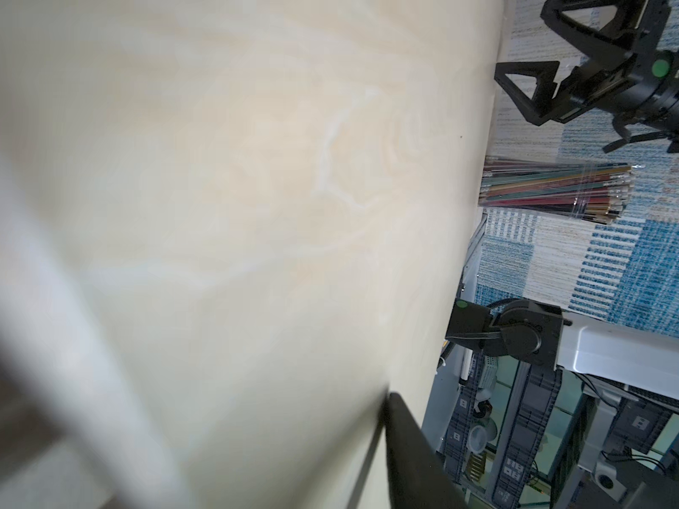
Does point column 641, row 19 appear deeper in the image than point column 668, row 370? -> No
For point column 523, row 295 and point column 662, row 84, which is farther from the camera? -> Point column 523, row 295 is the farther one.
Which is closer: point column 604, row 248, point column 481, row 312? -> Point column 481, row 312 is closer to the camera.
